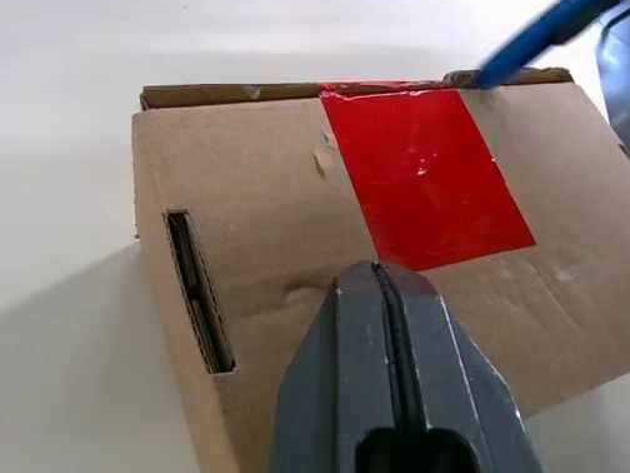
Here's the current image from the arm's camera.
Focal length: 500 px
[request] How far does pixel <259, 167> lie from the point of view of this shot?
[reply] 11.2 centimeters
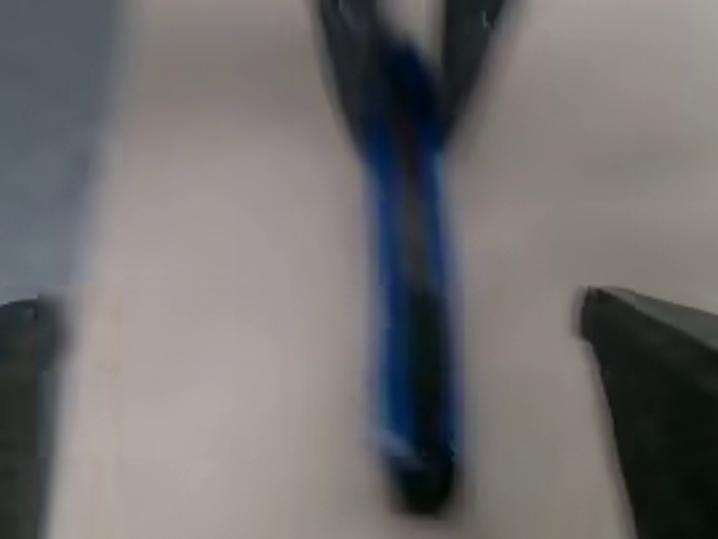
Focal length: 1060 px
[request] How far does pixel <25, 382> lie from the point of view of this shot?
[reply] 8.3 centimeters
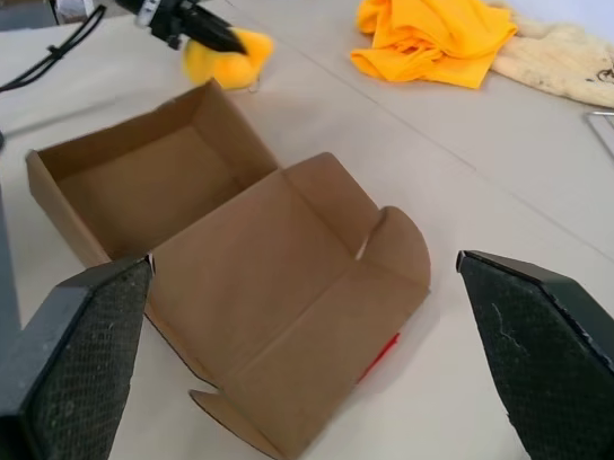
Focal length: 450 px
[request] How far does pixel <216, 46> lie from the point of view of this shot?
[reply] 44.0 centimeters
